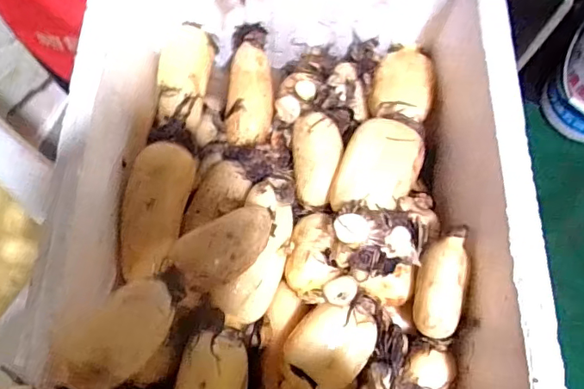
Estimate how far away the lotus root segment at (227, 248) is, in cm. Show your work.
Edges: (170, 262), (272, 215)
Real size ≈ 10.8 cm
Size in the image = √((272 − 170)² + (262 − 215)²) = 112 px
Focal length ≈ 510 px
Depth = focal length × real size ÷ size in the image = 510 × 10.8 ÷ 112 = 49.2 cm
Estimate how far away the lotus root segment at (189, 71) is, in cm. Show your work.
Edges: (185, 23), (163, 124)
Real size ≈ 13.1 cm
Size in the image = √((185 − 163)² + (124 − 23)²) = 103 px
Depth = focal length × real size ÷ size in the image = 510 × 13.1 ÷ 103 = 64.9 cm
